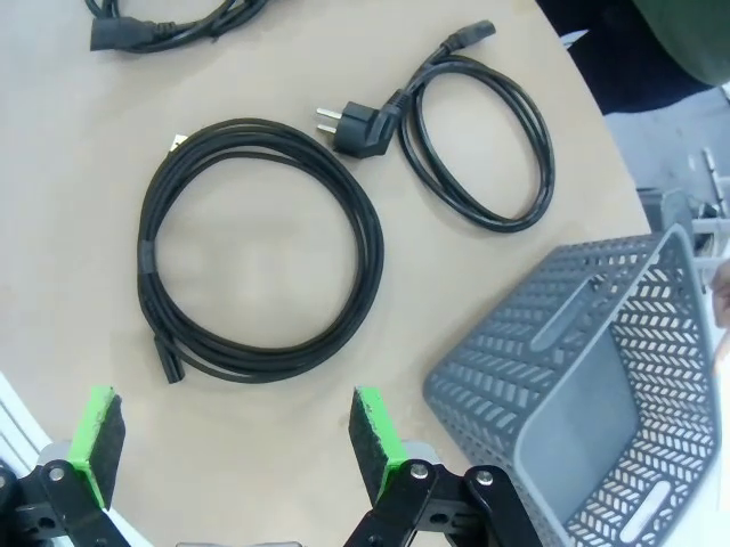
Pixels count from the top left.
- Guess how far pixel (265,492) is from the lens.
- 10.9 inches.
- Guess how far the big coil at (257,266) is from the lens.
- 10.8 inches.
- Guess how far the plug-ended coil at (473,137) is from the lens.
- 12.8 inches.
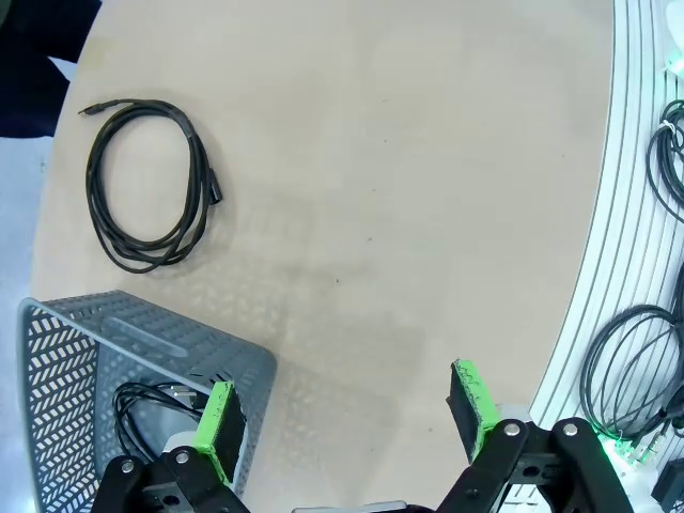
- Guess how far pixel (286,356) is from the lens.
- 14.0 inches.
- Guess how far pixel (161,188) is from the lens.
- 13.7 inches.
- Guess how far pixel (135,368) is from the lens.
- 14.4 inches.
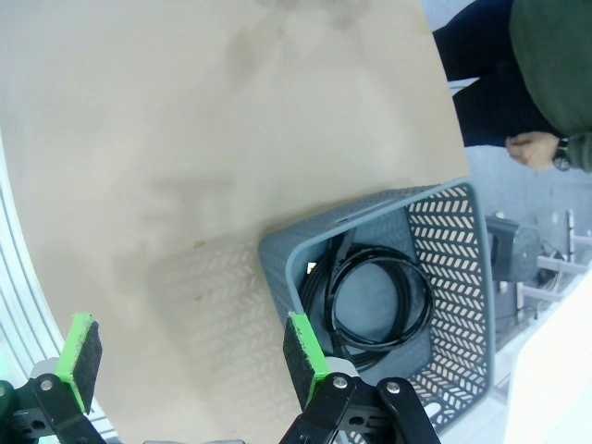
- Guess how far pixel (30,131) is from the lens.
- 10.6 inches.
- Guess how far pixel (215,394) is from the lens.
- 14.4 inches.
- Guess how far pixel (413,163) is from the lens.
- 16.9 inches.
